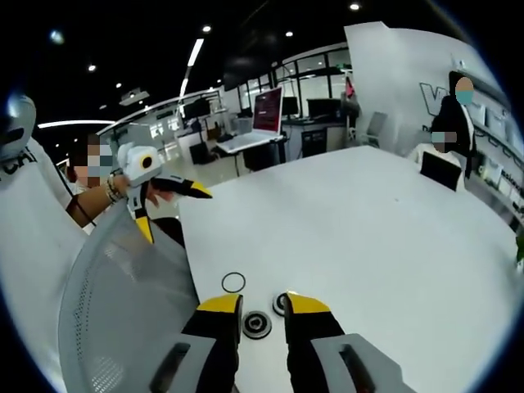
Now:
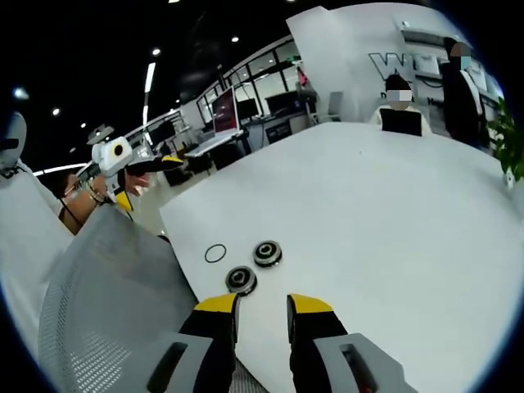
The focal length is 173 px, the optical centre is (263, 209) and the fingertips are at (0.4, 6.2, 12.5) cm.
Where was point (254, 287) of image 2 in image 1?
[267, 334]
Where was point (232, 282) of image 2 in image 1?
[249, 326]
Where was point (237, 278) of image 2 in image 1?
[253, 324]
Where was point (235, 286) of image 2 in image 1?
[251, 331]
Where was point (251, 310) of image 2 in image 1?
[261, 353]
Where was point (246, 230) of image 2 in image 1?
[266, 257]
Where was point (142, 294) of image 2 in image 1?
[151, 301]
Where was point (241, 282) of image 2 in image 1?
[257, 329]
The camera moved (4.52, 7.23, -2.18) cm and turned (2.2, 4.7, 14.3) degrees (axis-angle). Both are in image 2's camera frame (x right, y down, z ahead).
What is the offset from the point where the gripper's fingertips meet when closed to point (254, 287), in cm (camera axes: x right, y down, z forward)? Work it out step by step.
Same point in image 1: (267, 334)
Lens distortion: too large to triangulate
Depth by eye ≈ 21.1 cm
Right of the camera ≈ -1.3 cm
Down from the camera ≈ 10.2 cm
From the fingertips = (right, down, depth) − fingertips = (-1.3, 10.2, 21.1) − (0.4, 6.2, 12.5) = (-1.7, 4.0, 8.6) cm
Would the fingertips close on that exact spot? no
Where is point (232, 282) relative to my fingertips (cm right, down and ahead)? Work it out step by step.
Same point in image 1: (249, 326)
Lens distortion: too large to triangulate
Depth by eye ≈ 21.2 cm
Right of the camera ≈ -4.1 cm
Down from the camera ≈ 9.6 cm
From the fingertips = (right, down, depth) − fingertips = (-4.1, 9.6, 21.2) − (0.4, 6.2, 12.5) = (-4.5, 3.4, 8.7) cm
Would the fingertips close on that exact spot? no
